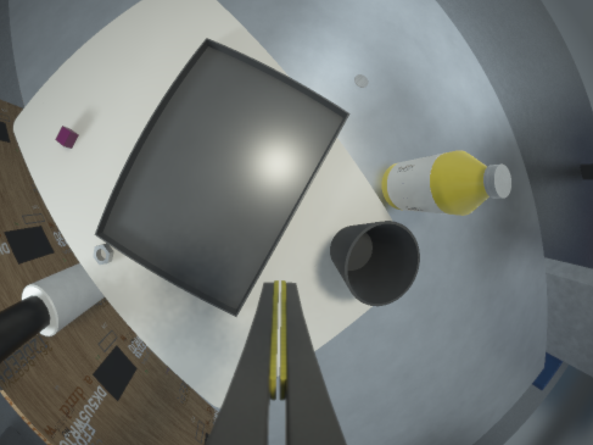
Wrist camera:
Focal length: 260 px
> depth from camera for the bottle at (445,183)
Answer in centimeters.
~22.6 cm
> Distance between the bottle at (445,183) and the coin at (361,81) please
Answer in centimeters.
~20.1 cm
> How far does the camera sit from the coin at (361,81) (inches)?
~13.1 in
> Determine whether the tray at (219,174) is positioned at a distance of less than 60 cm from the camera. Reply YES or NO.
YES
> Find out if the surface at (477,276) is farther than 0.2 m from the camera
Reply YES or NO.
YES
